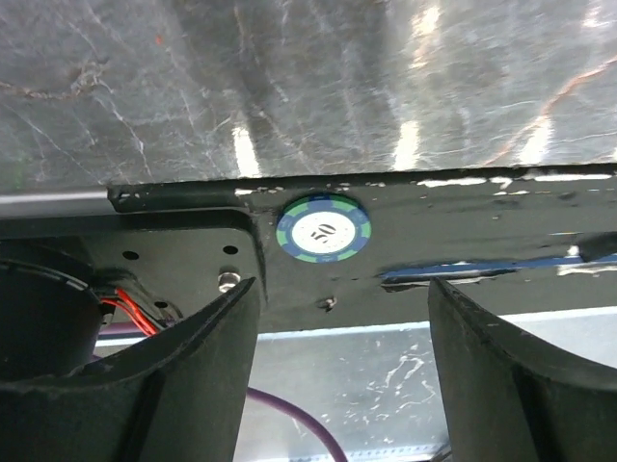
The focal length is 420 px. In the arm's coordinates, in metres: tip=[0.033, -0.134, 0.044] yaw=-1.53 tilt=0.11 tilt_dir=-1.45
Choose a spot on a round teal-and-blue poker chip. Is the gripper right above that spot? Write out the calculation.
Round teal-and-blue poker chip: pixel (323, 225)
Where the gripper would land: (335, 216)
Offset right in the image: about -0.004 m
Offset up in the image: about -0.005 m
Image right, in the arm's axes = (cos(yaw), sin(yaw)) = (cos(-1.53), sin(-1.53)) = (0.041, -0.999)
Image up, in the arm's axes = (-sin(yaw), cos(yaw)) = (0.999, 0.041)
Move = offset right * image right + offset up * image up = -0.004 * (0.041, -0.999) + (-0.005) * (0.999, 0.041) = (-0.005, 0.004) m
Target = tip + move = (0.033, -0.134) + (-0.005, 0.004) = (0.028, -0.130) m
Distance to move = sqrt((-0.005)^2 + 0.004^2) = 0.006 m
Lined up (within 0.02 m)? 0.006 < 0.02, so yes
